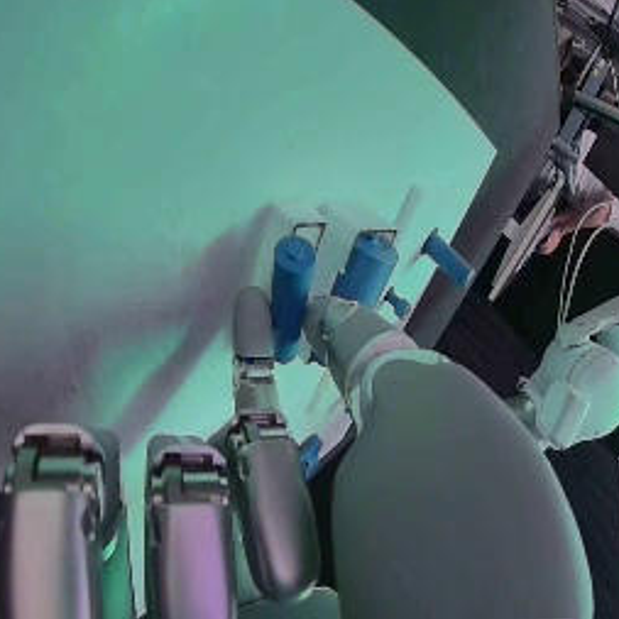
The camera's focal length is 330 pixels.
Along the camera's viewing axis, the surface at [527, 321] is 2.300 m out.
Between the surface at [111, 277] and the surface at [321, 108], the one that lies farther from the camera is the surface at [321, 108].
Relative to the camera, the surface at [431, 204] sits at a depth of 0.231 m.
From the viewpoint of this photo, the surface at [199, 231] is 0.104 m away.
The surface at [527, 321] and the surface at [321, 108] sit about 2.775 m from each other.
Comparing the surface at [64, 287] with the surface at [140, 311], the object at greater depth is the surface at [140, 311].
